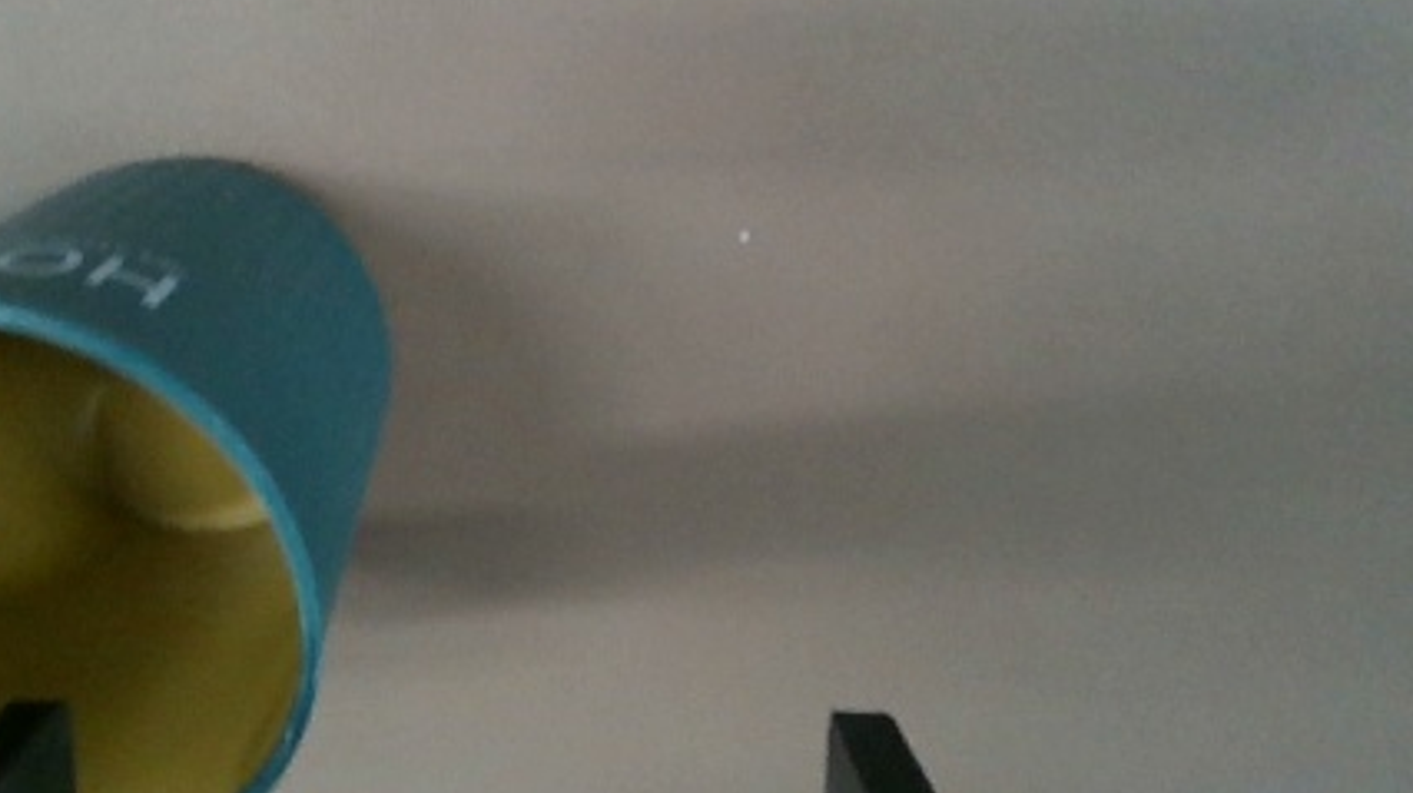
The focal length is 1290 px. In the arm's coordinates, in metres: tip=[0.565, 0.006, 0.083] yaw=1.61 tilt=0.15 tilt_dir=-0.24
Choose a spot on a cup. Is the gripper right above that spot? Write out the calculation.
Cup: at (54, 466)
Going straight down, the gripper lands at: (502, 463)
Error right in the image ≈ -0.086 m
Error up in the image ≈ 0.002 m
Image right, in the arm's axes = (cos(yaw), sin(yaw)) = (cos(1.61), sin(1.61)) = (-0.039, 0.999)
Image up, in the arm's axes = (-sin(yaw), cos(yaw)) = (-0.999, -0.039)
Move = error right × image right + error up × image up = -0.086 × (-0.039, 0.999) + 0.002 × (-0.999, -0.039) = (0.001, -0.086) m
Goal = tip + move = (0.565, 0.006) + (0.001, -0.086) = (0.566, -0.080) m
Length of the move = √(0.001² + (-0.086)²) = 0.086 m
Lined up (within 0.02 m)? 0.086 ≥ 0.02, so no
